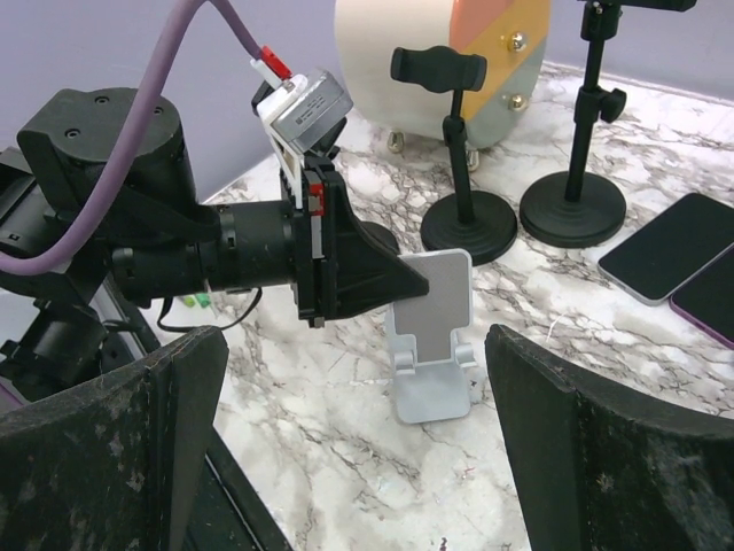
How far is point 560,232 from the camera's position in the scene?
0.48 m

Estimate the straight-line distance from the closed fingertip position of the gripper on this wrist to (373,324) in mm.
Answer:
341

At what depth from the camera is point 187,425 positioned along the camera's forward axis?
118 millimetres

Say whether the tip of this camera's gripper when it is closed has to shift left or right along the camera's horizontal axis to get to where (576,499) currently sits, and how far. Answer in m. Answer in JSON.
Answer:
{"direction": "right", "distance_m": 0.044}

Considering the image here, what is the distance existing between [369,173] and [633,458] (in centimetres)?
61.8

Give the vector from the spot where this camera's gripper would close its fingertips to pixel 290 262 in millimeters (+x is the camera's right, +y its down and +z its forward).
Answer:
(-44, -30, 132)

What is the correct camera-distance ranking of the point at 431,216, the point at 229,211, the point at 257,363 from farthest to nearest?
the point at 431,216 > the point at 257,363 > the point at 229,211

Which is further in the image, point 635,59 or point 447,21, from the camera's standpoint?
point 635,59

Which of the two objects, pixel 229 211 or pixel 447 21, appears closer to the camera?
pixel 229 211

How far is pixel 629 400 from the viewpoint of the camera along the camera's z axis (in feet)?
0.27

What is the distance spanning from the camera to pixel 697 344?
38.8 centimetres

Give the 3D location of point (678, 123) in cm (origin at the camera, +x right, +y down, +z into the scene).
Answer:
(38.9, -19.6, 56.1)

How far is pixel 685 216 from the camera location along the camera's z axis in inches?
18.15

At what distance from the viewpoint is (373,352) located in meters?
0.47

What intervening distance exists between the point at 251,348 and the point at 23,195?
0.30 meters

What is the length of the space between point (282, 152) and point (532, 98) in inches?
21.38

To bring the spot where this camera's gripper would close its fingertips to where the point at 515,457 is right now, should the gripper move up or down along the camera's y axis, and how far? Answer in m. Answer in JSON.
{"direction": "down", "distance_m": 0.028}

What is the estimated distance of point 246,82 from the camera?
0.72 meters

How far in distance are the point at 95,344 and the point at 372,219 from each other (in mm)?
343

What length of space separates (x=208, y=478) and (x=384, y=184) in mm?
420

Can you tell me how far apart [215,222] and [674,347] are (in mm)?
393

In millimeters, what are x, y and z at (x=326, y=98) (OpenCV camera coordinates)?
(-23, -96, 238)

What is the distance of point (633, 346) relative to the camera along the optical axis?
0.40m

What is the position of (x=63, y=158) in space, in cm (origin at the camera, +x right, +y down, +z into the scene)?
(-13.8, -5.4, 19.9)

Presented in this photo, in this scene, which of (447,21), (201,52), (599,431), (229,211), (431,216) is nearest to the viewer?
(599,431)

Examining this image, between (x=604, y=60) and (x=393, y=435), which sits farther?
(x=604, y=60)

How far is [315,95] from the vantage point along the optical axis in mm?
236
